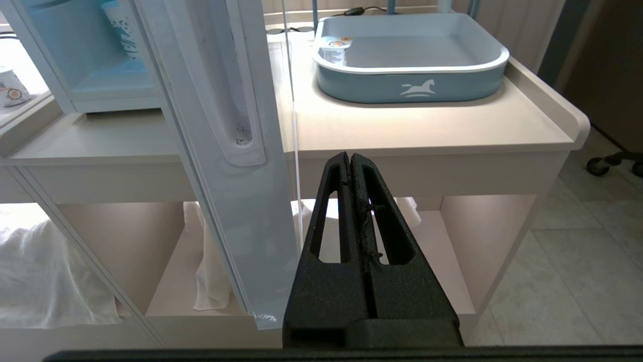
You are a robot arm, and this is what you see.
estimated depth of the blue tray at pixel 412,85 (cm): 53.3
3D dist pixel 71,315 to the blue tray at pixel 412,85 (cm): 95.4
extra depth of pixel 424,16 over pixel 423,133 (cm): 29.8
spatial distance pixel 424,16 to pixel 187,257 (cm): 88.5
camera-to-pixel 334,59 distance (cm): 62.7
